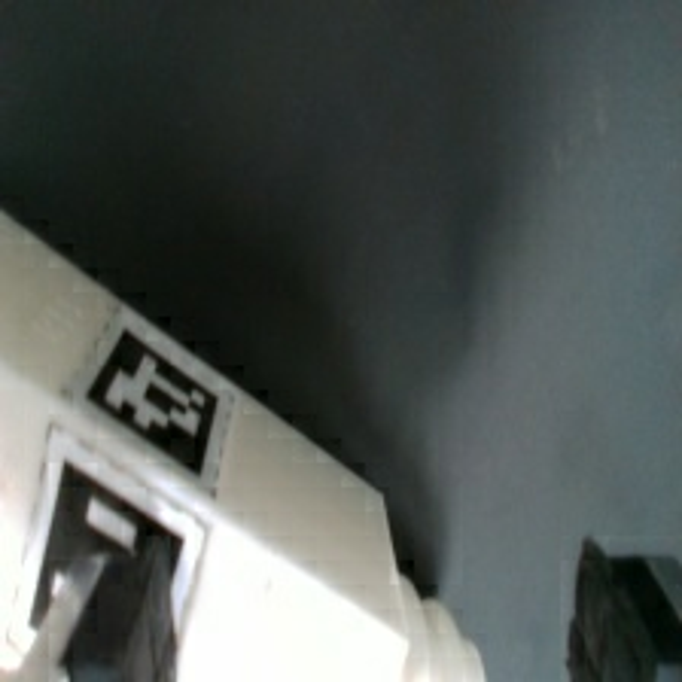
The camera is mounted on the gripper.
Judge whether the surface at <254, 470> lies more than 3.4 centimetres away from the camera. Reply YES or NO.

YES

